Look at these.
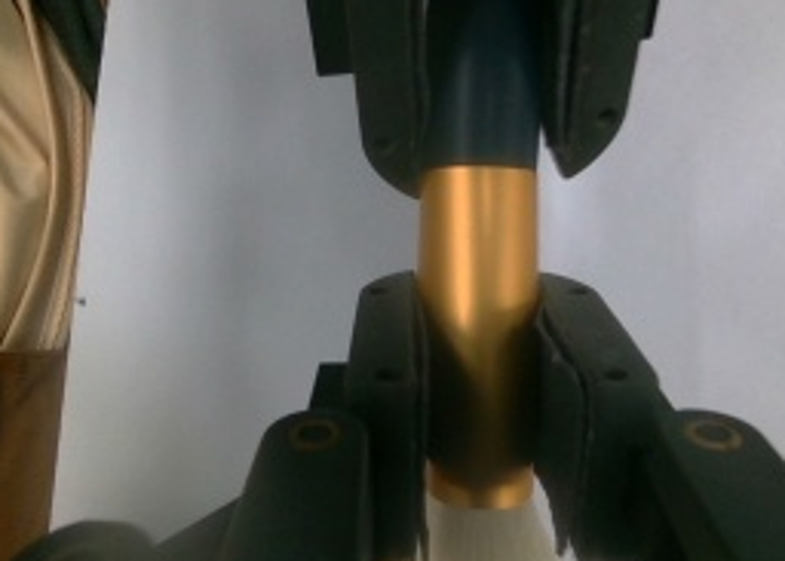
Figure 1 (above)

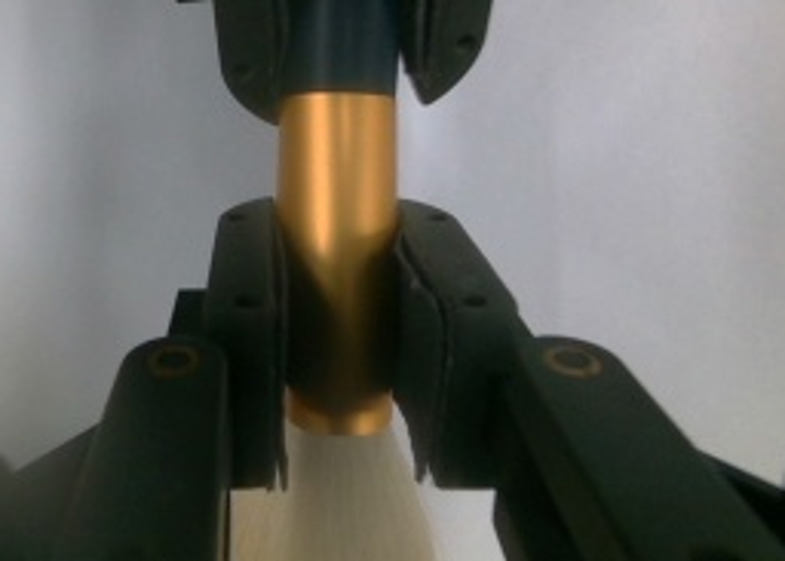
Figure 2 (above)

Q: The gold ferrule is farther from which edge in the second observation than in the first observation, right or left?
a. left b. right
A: b
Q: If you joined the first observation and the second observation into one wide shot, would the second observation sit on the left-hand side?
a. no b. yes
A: a
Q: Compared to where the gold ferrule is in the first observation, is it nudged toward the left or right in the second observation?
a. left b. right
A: a
